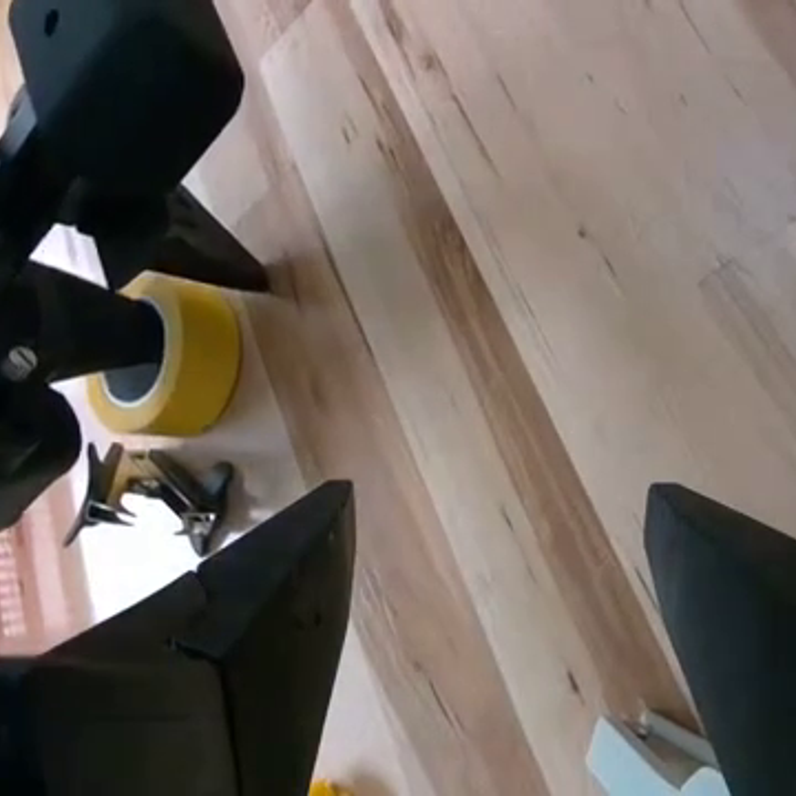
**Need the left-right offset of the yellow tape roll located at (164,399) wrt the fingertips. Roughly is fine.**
Left by 10 centimeters.

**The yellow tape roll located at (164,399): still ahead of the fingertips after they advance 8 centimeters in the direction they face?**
Yep.

